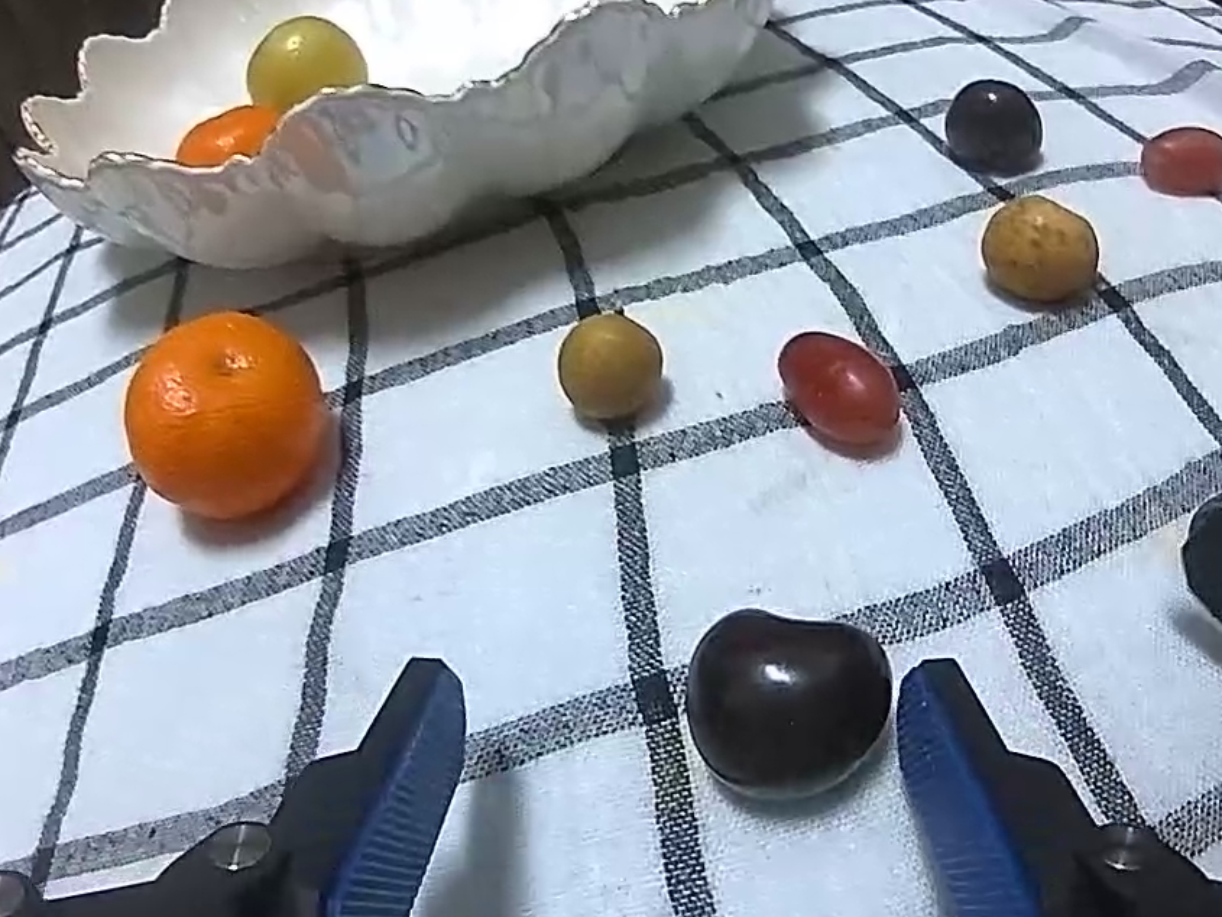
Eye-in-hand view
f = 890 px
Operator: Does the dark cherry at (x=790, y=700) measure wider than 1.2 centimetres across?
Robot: yes
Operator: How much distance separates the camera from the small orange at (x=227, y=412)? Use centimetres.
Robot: It's 16.3 centimetres away.
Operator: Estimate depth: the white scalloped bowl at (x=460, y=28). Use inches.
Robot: Close to 14.3 inches.
